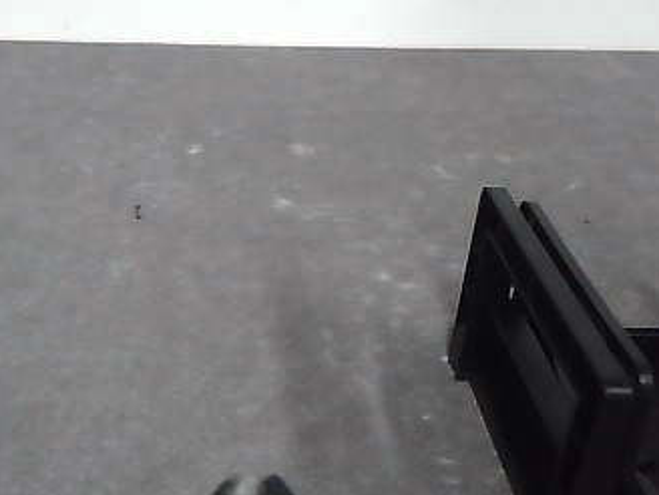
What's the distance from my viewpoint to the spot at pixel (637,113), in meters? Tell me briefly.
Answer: From where the picture was taken, the spot at pixel (637,113) is about 0.637 m away.
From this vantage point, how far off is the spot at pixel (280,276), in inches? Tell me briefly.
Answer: In this image, the depth of the spot at pixel (280,276) is roughly 16.5 in.
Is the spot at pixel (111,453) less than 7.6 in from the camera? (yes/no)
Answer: No
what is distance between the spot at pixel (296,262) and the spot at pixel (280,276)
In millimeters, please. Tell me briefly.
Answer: distance from the spot at pixel (296,262) to the spot at pixel (280,276) is roughly 16 mm
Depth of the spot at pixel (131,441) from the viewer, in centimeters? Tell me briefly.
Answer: The spot at pixel (131,441) sits 31.3 cm from the camera.
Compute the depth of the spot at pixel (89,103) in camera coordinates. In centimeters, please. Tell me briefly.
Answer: Looking through the camera, the spot at pixel (89,103) is about 59.4 cm away.
